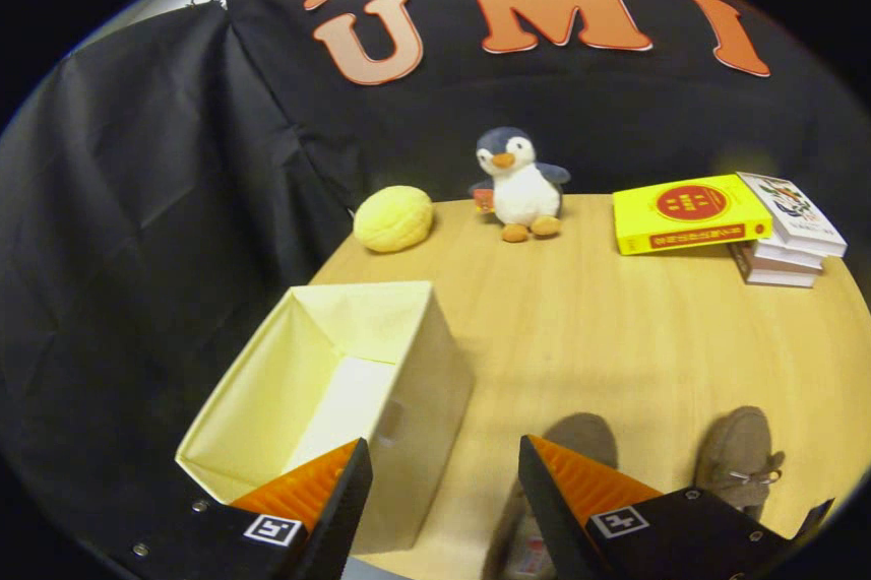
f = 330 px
Question: Would you say the yellow ball at x=393, y=218 is wider than 0.24 m?
Answer: no

Question: how far away is the plush penguin at x=521, y=185 from the camera in this shot
Tell me briefly.
Answer: About 0.51 m.

Question: Could you estimate how far the storage box at x=347, y=386 is from the camera? Tell me briefly.
Answer: 0.42 m, roughly.

Question: Which is the far one, the round wooden table at x=641, y=335 or the yellow ball at x=393, y=218? Tell me briefly.
Answer: The yellow ball.

